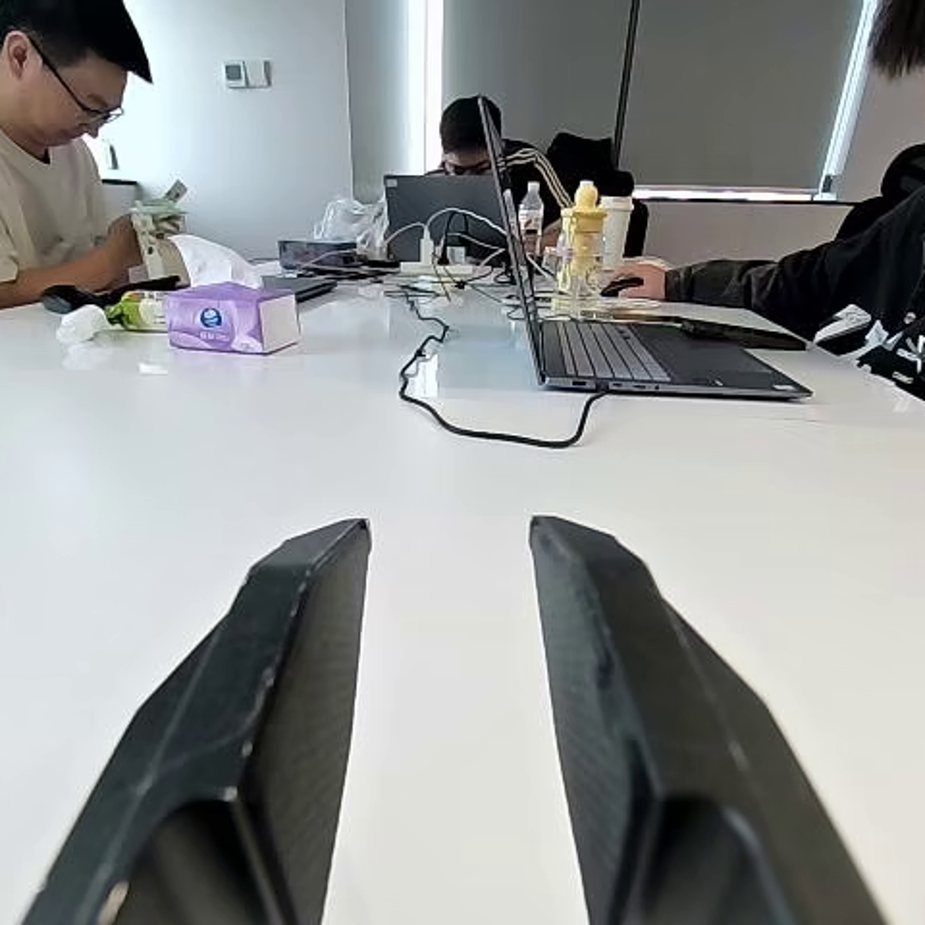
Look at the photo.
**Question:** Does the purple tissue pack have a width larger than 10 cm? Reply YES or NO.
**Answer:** NO.

